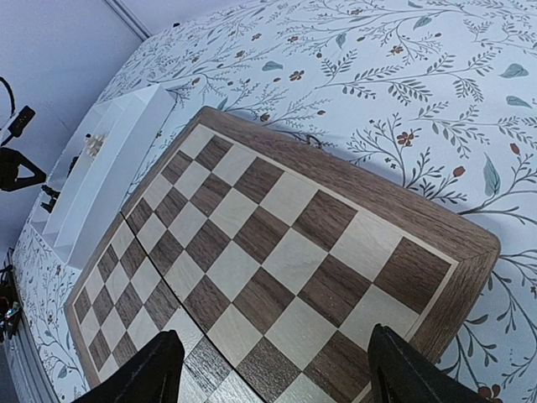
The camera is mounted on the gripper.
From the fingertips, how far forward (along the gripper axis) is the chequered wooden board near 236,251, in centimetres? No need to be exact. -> 9 centimeters.
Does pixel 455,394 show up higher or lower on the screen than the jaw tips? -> Lower.
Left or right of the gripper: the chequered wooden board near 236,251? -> Left.
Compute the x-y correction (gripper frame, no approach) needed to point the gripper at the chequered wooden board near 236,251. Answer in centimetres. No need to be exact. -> Left: 2 centimeters, down: 2 centimeters.
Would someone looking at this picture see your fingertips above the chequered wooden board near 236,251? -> No.
